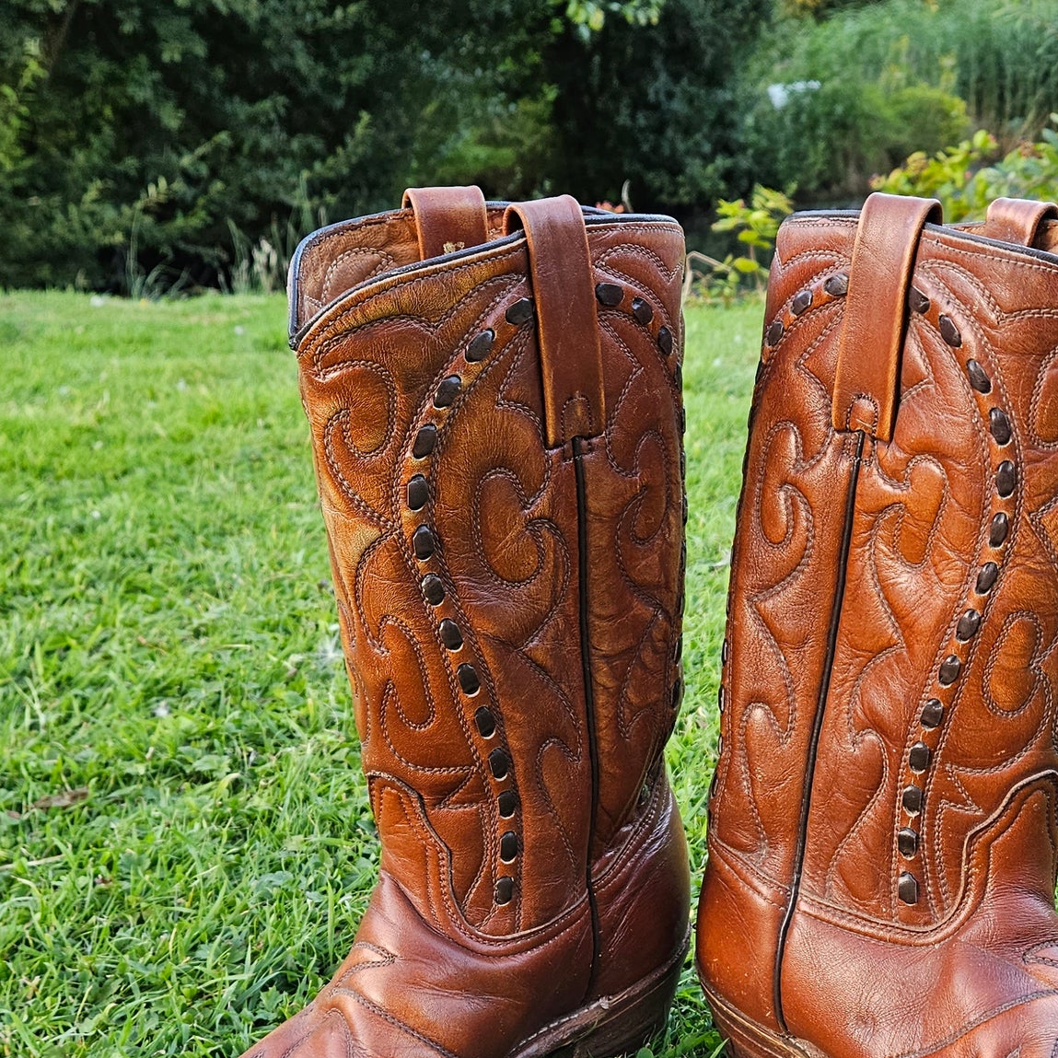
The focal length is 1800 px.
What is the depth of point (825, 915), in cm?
61.0
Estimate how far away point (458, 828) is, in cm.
59.4
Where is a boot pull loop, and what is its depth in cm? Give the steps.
Position in the image: (877, 311)
Opposite edges: (859, 431), (897, 196)
Span in the image = sqrt((897 - 859)^2 + (431 - 196)^2) = 238 px
True span: about 7.2 cm
Distance = focal length * true span / span in the image = 1800 * 7.2 / 238 = 54.5 cm
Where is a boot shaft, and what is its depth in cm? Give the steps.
Position in the image: (499, 529)
Opposite edges: (477, 196), (520, 933)
Span in the image = sqrt((520 - 477)^2 + (933 - 196)^2) = 738 px
True span: about 23.5 cm
Distance = focal length * true span / span in the image = 1800 * 23.5 / 738 = 57.3 cm
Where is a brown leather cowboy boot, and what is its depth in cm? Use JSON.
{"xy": [958, 770], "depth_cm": 57.7}
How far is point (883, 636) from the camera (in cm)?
57.5
